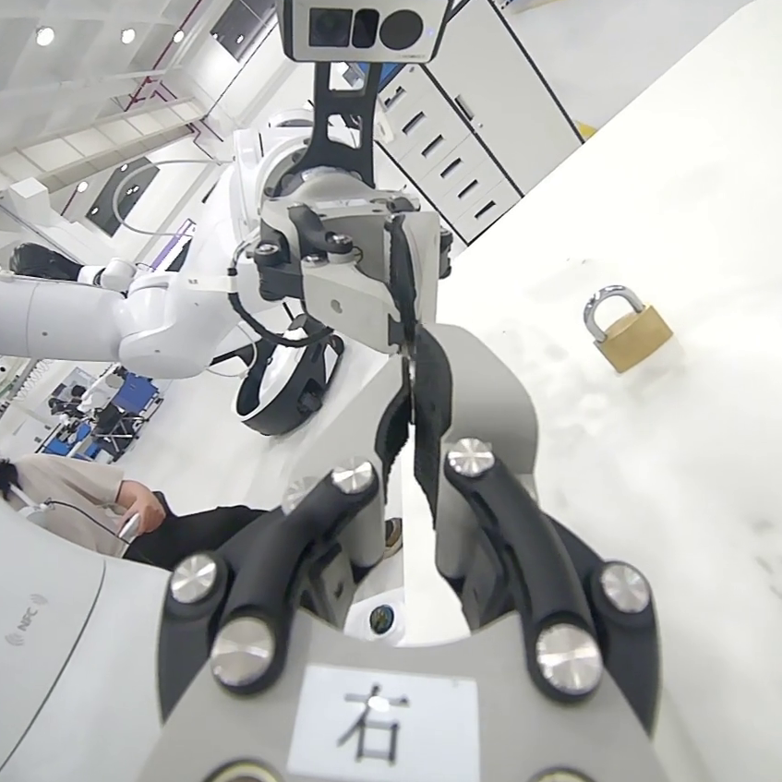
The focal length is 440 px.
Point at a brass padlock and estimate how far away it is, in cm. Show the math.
Position in the image: (629, 336)
Endpoints: (595, 344), (647, 305)
Apparent size = √((647 - 595)² + (344 - 305)²) = 65 px
Physical size ≈ 4.1 cm
Distance = focal length · physical size / apparent size = 440 · 4.1 / 65 = 27.8 cm
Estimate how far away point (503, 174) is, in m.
2.036
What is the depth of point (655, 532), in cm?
23.0
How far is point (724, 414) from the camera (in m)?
0.241
